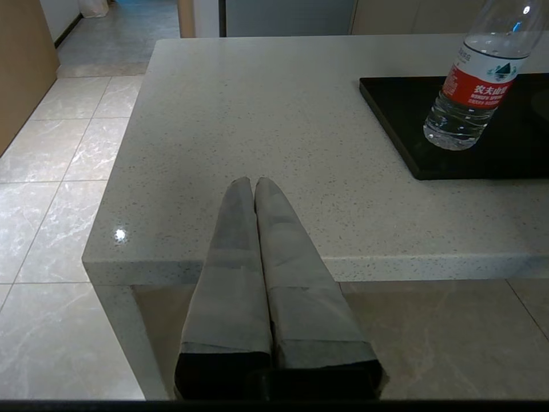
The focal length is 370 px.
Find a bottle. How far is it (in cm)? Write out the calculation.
Pixel: (504, 36)
Opposite edges: (457, 53), (510, 85)
Size in the image = √((510 − 457)² + (85 − 53)²) = 62 px
Real size ≈ 6.7 cm
Depth = focal length × real size / size in the image = 370 × 6.7 / 62 = 40.0 cm
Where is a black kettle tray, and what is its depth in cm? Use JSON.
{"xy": [518, 152], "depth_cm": 47.6}
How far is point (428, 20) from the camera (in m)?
1.81
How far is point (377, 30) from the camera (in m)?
1.84
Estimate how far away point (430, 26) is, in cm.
183.0
